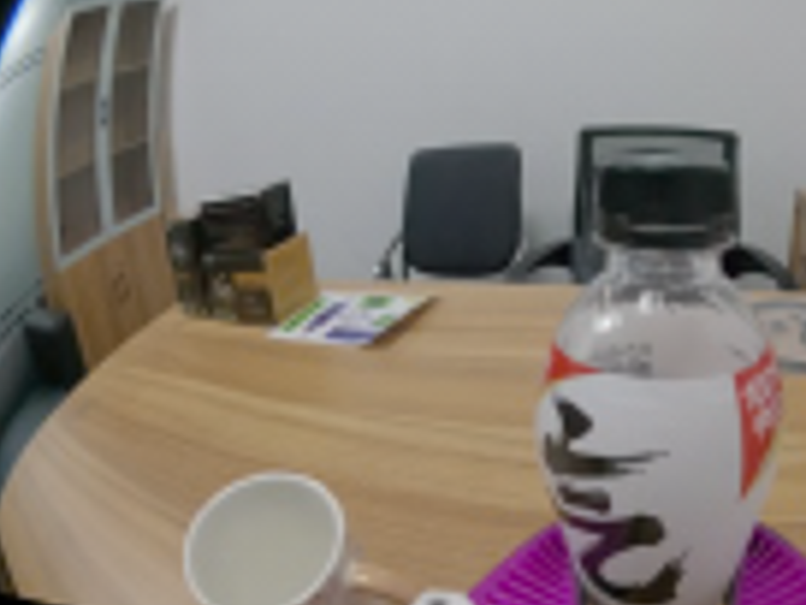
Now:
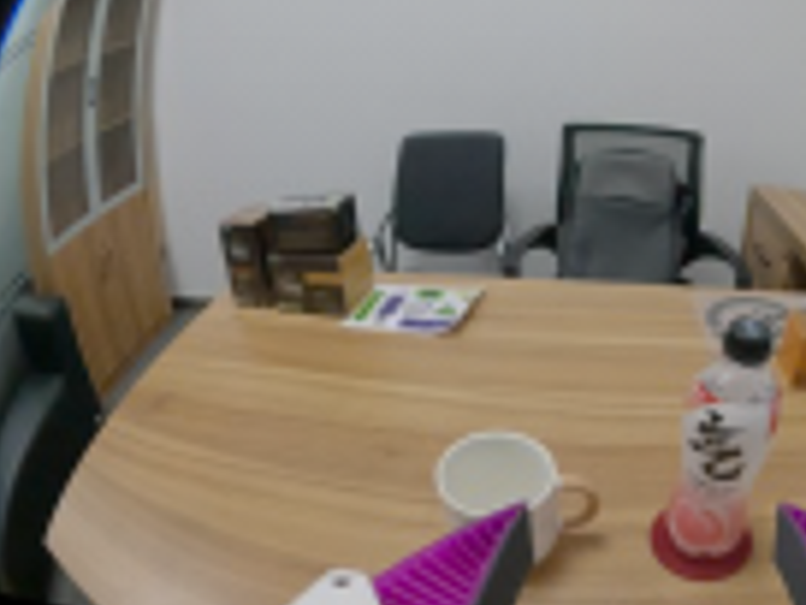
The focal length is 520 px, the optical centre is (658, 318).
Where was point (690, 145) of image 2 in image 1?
[723, 145]
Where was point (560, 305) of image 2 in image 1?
[523, 313]
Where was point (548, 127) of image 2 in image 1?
[566, 135]
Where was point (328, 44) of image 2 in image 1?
[338, 61]
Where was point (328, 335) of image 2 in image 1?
[250, 345]
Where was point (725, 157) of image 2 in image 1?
[769, 165]
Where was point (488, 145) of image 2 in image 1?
[504, 158]
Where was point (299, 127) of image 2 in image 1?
[311, 149]
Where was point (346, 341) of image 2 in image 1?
[264, 352]
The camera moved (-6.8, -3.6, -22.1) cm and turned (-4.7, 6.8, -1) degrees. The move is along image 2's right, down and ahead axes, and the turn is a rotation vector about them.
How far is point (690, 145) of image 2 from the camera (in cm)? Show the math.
In image 1: (723, 145)
Lens distortion: too large to triangulate
Depth ≈ 149.0 cm
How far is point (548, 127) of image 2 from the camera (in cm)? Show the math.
In image 1: (566, 135)
Lens distortion: too large to triangulate
Depth ≈ 172.2 cm
